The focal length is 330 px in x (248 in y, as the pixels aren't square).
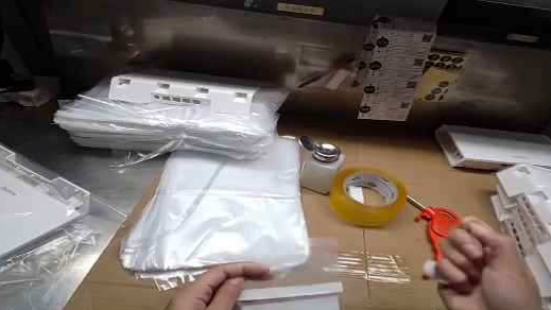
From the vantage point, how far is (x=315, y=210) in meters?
0.511

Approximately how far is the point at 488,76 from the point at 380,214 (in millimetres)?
413

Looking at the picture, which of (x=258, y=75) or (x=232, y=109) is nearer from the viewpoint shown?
(x=232, y=109)

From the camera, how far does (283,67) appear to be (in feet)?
2.274

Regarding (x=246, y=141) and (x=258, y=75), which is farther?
(x=258, y=75)

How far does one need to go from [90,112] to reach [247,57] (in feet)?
1.137

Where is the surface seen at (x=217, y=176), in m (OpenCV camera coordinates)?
(-0.091, 0.043, 0.552)

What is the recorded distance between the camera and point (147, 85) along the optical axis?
0.545 metres

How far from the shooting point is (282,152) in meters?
0.611

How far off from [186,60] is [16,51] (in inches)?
13.03

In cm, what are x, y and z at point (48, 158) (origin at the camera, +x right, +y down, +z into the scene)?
(-38.6, 0.4, 61.2)

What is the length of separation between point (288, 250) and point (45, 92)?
62.7 centimetres

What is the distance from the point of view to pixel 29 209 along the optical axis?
47.1cm

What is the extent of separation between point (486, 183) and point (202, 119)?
52.2 cm

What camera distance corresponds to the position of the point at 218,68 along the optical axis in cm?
67.9

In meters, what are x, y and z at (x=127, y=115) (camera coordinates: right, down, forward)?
(-0.222, -0.081, 0.522)

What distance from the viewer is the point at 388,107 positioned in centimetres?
58.6

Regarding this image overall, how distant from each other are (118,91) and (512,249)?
0.579m

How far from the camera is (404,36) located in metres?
0.491

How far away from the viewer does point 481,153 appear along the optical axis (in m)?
0.594
